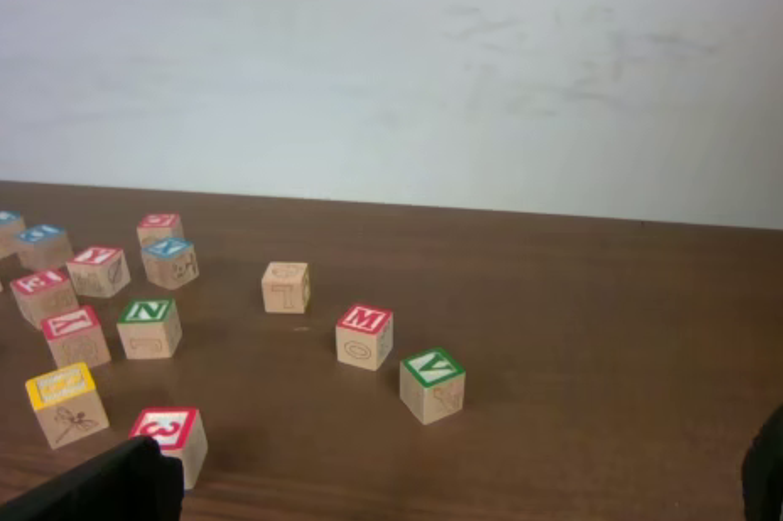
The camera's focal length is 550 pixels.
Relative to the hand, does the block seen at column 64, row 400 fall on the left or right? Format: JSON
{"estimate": "left"}
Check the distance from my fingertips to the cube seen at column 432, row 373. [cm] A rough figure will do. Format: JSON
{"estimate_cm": 24}
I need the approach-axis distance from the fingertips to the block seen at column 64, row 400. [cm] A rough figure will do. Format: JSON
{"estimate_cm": 17}
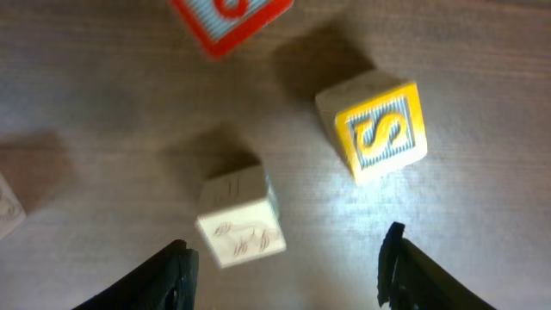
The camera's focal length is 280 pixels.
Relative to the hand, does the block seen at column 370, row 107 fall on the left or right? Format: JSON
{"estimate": "right"}
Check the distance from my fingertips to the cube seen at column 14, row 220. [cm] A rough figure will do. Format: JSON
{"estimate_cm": 13}
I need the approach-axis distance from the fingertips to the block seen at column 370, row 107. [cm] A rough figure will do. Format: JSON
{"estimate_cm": 2}
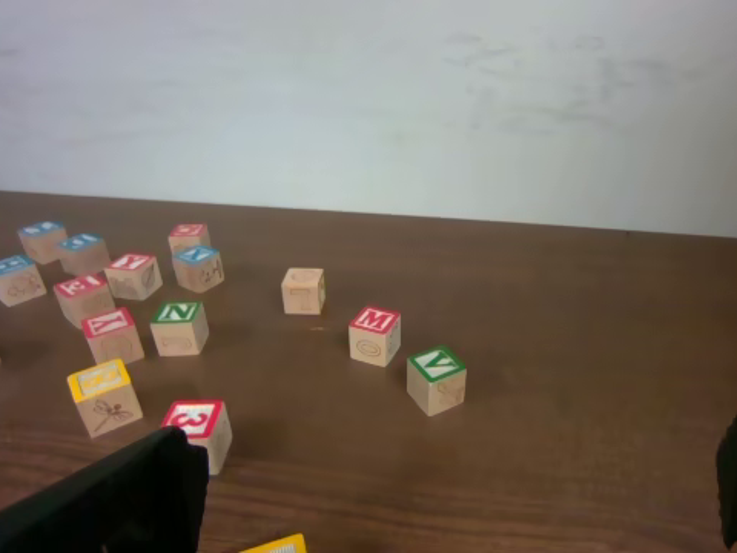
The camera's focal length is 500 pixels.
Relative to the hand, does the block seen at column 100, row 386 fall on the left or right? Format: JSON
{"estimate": "left"}
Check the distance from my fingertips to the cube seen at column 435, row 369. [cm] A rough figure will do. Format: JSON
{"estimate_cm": 24}
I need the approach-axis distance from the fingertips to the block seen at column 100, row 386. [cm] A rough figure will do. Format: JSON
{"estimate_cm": 18}
